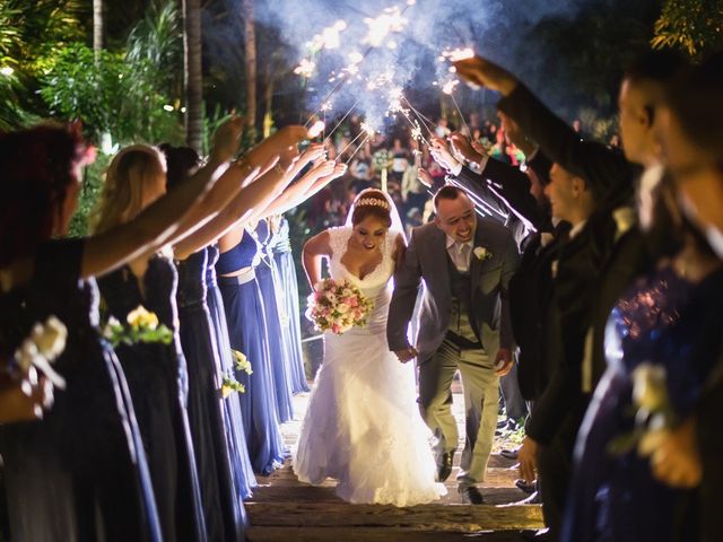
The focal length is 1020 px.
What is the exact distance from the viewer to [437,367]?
7164 millimetres

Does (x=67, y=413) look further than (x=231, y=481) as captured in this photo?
No

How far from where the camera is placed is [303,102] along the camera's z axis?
2059 cm

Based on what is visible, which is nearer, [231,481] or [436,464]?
[231,481]

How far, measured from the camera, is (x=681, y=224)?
2.84 m

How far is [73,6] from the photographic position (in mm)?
11125

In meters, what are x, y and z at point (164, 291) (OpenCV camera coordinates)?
(-0.93, 0.10, 4.80)

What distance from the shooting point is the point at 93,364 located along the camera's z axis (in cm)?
383

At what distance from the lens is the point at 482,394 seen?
7.17 meters

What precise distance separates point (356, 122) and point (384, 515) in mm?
11324

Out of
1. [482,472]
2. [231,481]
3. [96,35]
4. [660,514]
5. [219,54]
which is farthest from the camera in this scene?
[219,54]

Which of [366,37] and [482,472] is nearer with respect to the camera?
[482,472]

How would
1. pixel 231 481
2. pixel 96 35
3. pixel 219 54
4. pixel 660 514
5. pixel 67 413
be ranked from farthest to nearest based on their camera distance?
pixel 219 54, pixel 96 35, pixel 231 481, pixel 67 413, pixel 660 514

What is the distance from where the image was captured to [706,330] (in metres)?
2.69

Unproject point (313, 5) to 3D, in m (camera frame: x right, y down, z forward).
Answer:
(-0.63, -3.50, 13.45)

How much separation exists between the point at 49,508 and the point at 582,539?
6.51 ft

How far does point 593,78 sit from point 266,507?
12.8m

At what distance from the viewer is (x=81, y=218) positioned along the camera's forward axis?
9.91 meters

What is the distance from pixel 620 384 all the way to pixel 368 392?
15.4 feet

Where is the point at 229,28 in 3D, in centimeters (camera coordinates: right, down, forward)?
(-277, -511, 2155)

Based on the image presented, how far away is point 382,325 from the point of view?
7770 millimetres

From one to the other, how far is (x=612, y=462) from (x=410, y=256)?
4442mm

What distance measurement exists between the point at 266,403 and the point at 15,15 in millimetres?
4306
